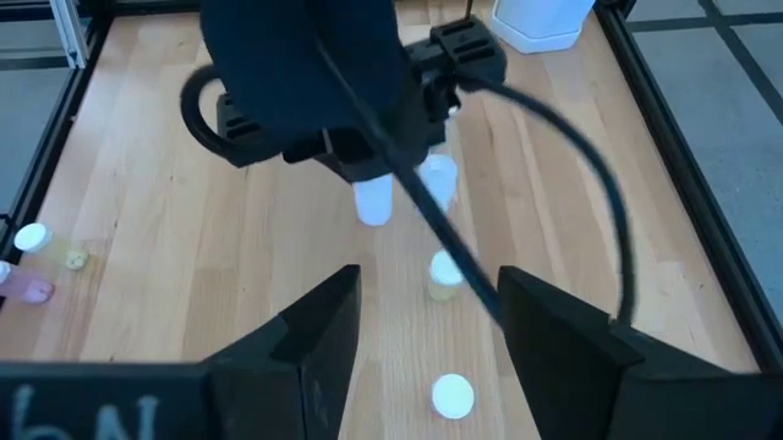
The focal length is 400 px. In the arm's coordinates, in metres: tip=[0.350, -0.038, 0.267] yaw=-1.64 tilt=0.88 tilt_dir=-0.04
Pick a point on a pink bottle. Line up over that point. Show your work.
Pink bottle: pixel (22, 287)
Where the gripper would land: (412, 387)
Error right in the picture ≈ -0.363 m
Error up in the picture ≈ 0.085 m
Picture right, in the arm's axes = (cos(yaw), sin(yaw)) = (cos(-1.64), sin(-1.64)) = (-0.069, -0.998)
Picture up, in the arm's axes = (-sin(yaw), cos(yaw)) = (0.998, -0.069)
Move = error right · picture right + error up · picture up = -0.363 · (-0.069, -0.998) + 0.085 · (0.998, -0.069) = (0.110, 0.356) m
Target = tip + move = (0.350, -0.038) + (0.110, 0.356) = (0.460, 0.318) m
Length of the move = √(0.110² + 0.356²) = 0.373 m
Lined up before the move (within 0.02 m)? 0.373 ≥ 0.02, so no
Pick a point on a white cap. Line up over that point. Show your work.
White cap: pixel (453, 390)
Where the gripper would land: (412, 387)
Error right in the picture ≈ 0.025 m
Error up in the picture ≈ -0.008 m
Picture right, in the arm's axes = (cos(yaw), sin(yaw)) = (cos(-1.64), sin(-1.64)) = (-0.069, -0.998)
Picture up, in the arm's axes = (-sin(yaw), cos(yaw)) = (0.998, -0.069)
Move = error right · picture right + error up · picture up = 0.025 · (-0.069, -0.998) + (-0.008) · (0.998, -0.069) = (-0.010, -0.024) m
Target = tip + move = (0.350, -0.038) + (-0.010, -0.024) = (0.340, -0.062) m
Length of the move = √((-0.010)² + (-0.024)²) = 0.026 m
Lined up before the move (within 0.02 m)? 0.026 ≥ 0.02, so no
